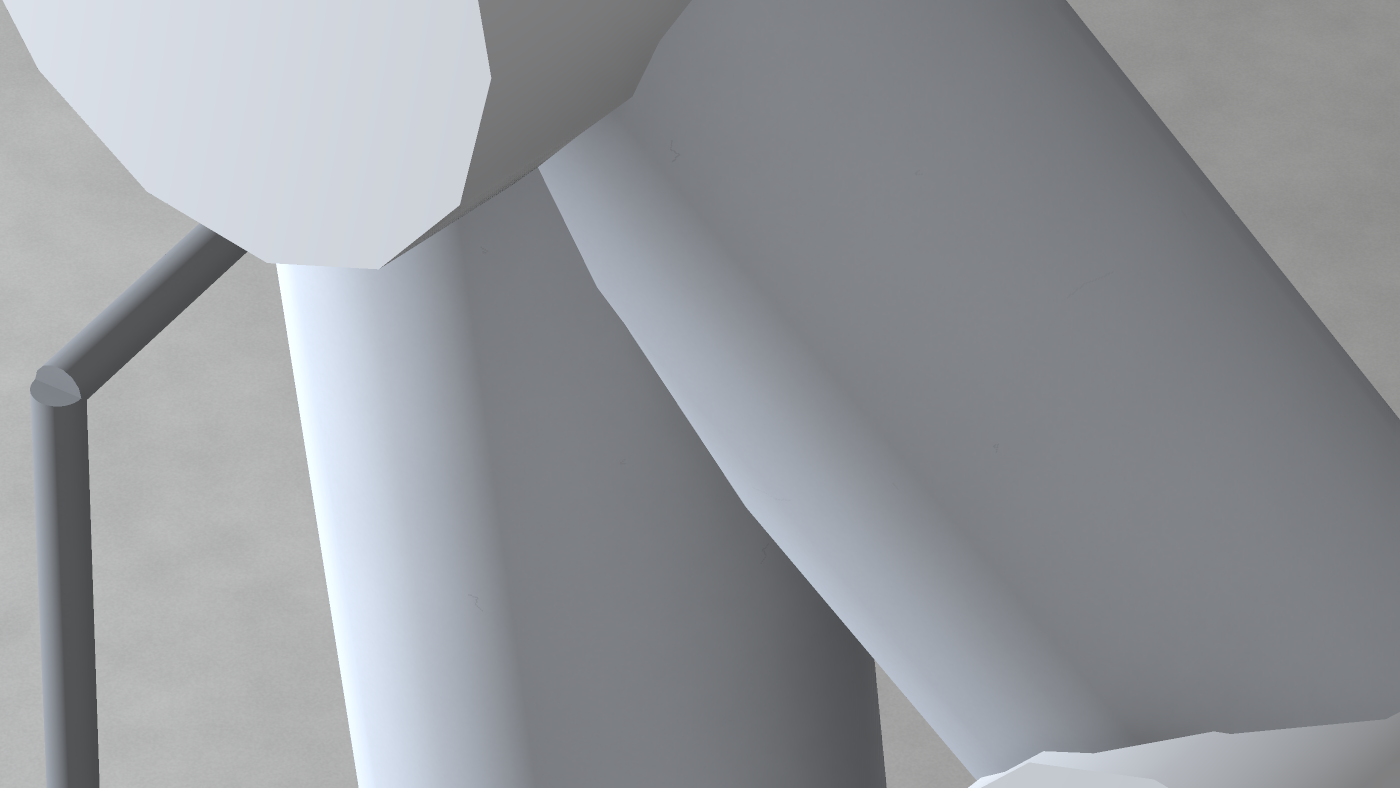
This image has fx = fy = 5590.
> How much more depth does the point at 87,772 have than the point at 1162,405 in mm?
346mm.
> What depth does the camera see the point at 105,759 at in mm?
1346mm.
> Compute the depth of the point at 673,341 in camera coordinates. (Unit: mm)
793mm.
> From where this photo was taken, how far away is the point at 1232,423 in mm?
796mm.
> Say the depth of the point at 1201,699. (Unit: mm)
799mm.
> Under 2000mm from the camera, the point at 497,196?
Yep.
